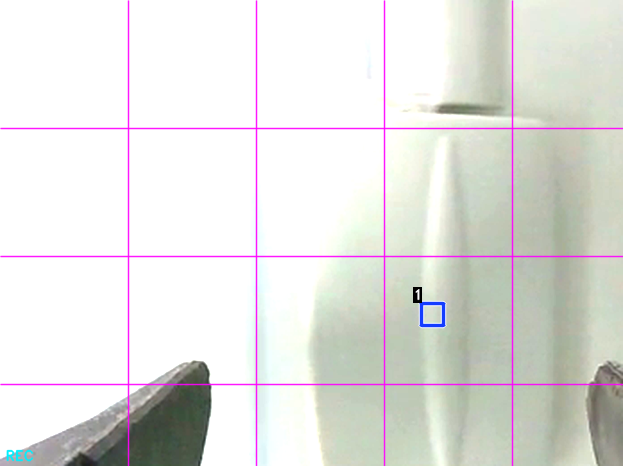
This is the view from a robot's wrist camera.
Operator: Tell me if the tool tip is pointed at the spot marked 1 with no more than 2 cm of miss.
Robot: yes
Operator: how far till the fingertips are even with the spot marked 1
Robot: 1.4 cm
